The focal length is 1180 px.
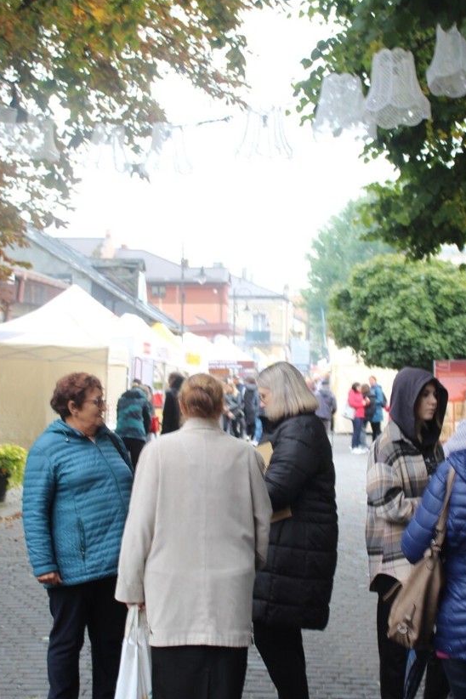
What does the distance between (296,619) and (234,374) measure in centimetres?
3664

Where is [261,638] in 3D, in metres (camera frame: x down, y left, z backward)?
(1.42, -0.14, -5.76)

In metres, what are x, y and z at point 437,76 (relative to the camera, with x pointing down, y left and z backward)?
(-1.79, -1.35, -7.77)

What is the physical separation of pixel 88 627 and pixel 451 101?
616 centimetres

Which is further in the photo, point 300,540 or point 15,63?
point 15,63

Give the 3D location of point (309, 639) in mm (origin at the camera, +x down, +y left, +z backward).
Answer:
(2167, -569, -8774)

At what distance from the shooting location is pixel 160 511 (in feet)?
16.8

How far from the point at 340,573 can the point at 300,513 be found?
22.3ft

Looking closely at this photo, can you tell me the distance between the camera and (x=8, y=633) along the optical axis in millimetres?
8766

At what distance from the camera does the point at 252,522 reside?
5.27 m

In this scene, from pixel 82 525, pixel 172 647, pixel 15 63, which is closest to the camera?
pixel 172 647

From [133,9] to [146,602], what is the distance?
26.2 ft

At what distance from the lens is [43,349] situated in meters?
27.0

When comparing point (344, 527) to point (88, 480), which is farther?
point (344, 527)

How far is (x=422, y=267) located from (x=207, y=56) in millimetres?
27496

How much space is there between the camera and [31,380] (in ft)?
89.3

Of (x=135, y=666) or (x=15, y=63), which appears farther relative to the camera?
(x=15, y=63)

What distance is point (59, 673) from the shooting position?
20.0 feet

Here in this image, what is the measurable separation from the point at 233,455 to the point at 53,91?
307 inches

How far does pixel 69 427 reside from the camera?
242 inches

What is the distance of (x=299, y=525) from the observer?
5.63 meters

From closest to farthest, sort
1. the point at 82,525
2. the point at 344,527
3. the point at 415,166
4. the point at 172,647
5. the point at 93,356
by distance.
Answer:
the point at 172,647 → the point at 82,525 → the point at 415,166 → the point at 344,527 → the point at 93,356

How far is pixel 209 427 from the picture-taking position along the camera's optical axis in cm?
528
